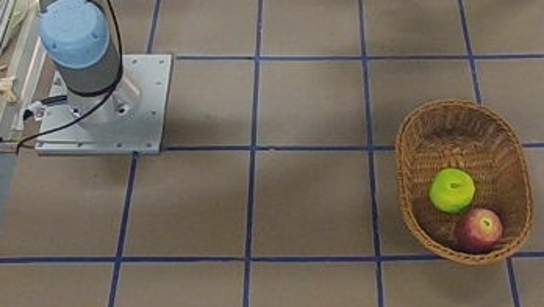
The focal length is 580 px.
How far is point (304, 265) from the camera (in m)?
1.054
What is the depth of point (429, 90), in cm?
125.4
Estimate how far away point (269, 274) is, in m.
1.047
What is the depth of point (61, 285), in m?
1.039
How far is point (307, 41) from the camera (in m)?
1.321
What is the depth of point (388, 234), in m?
1.085
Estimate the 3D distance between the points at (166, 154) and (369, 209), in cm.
42.7
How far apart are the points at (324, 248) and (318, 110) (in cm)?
31.3
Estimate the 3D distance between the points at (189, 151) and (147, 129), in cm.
10.0
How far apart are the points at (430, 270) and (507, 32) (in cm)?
62.2
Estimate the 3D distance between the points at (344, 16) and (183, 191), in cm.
56.9
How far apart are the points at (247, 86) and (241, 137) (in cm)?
13.1
